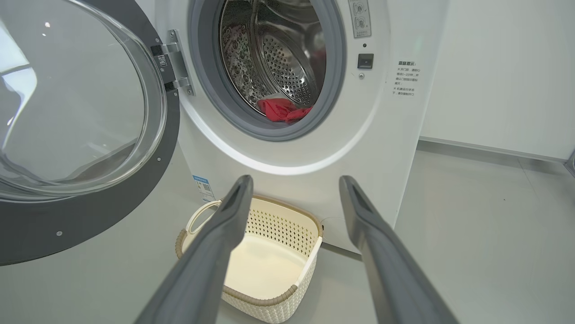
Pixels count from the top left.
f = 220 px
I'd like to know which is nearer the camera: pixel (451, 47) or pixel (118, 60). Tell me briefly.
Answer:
Pixel (118, 60).
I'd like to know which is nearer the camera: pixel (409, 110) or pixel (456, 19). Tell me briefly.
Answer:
Pixel (409, 110).
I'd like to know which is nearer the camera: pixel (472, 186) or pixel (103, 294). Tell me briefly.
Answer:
Pixel (103, 294).
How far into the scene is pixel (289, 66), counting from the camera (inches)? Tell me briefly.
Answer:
27.6 inches or so.
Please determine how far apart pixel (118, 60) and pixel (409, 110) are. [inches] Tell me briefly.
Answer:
Around 17.9 inches, point to point.
